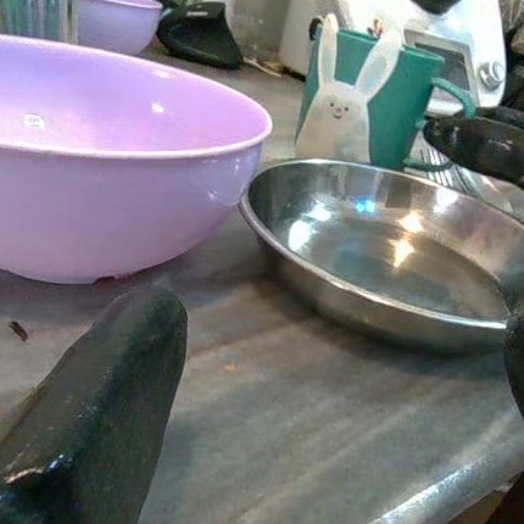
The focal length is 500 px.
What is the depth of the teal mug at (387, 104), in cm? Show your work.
True size ≈ 7.0 cm
Opposite edges: (376, 165), (401, 38)
Size in the image = √((401 − 376)² + (165 − 38)²) = 129 px
Depth = focal length × true size / size in the image = 500 × 7.0 / 129 = 27.1 cm
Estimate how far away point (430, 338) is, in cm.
18.0
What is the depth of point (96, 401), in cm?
6.2
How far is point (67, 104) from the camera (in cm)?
22.2
